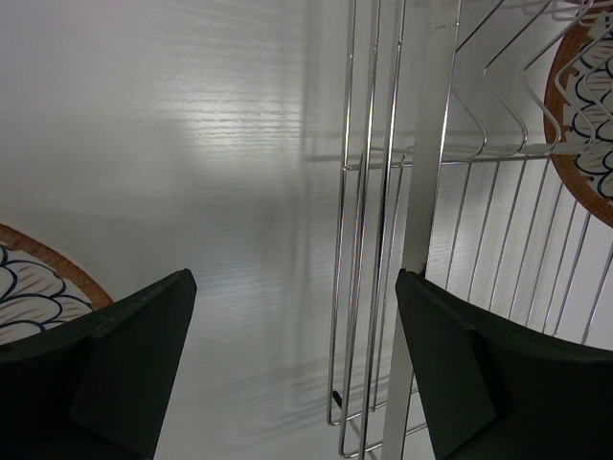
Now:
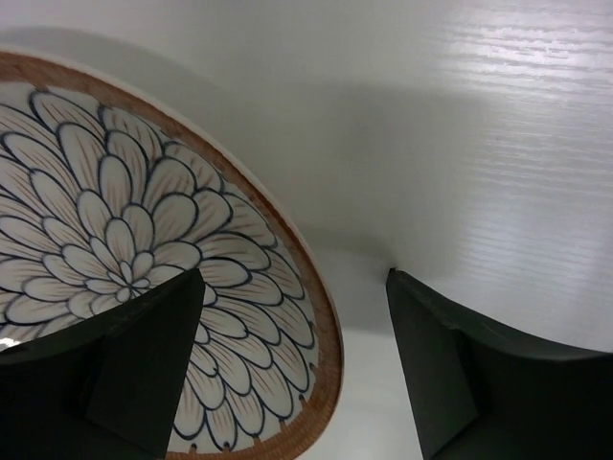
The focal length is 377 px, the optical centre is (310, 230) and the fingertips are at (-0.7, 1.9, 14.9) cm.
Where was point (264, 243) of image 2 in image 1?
[53, 292]
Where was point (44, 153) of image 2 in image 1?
out of view
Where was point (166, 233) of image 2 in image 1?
out of view
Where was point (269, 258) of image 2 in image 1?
[60, 304]
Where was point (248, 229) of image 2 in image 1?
[34, 287]
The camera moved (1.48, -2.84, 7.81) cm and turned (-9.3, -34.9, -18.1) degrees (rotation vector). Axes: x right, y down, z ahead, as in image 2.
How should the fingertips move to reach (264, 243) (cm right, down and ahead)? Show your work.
In image 1: (53, 292)
Lens distortion: small
Without the rotation = (53, 292) rotated by (9.3, 34.9, 18.1) degrees = (315, 189)
Parallax in y = 189 - 243 = -54 px
Pixels from centre = 189 - 230 = -41 px
Depth = (focal length · move down - pixels from centre · move ahead) / parallax = (377 · (-2.84) - (-41) · 7.81) / (-54) = (-1070.68 - (-320.21)) / (-54) = -750.47 / (-54) = 13.9 cm
Right of the camera = (x - centre x) · depth / focal length = (264 - 310) · 13.9 / 377 = -1.7 cm
Down from the camera = (y - centre y) · depth / focal length = (243 - 230) · 13.9 / 377 = 0.5 cm
Offset = (right, down, depth) - fingertips = (-1.7, 0.5, 13.9) - (-0.7, 1.9, 14.9) = (-1.0, -1.4, -1.0) cm
Would the fingertips close on that exact spot? maybe
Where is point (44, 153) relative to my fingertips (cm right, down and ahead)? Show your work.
In image 1: out of view, so can't triangulate
Depth ≈ 14.2 cm
Right of the camera ≈ -10.2 cm
Down from the camera ≈ -2.9 cm
Offset = (right, down, depth) - fingertips = (-10.2, -2.9, 14.2) - (-0.7, 1.9, 14.9) = (-9.5, -4.8, -0.7) cm
Would the fingertips close on that exact spot? no
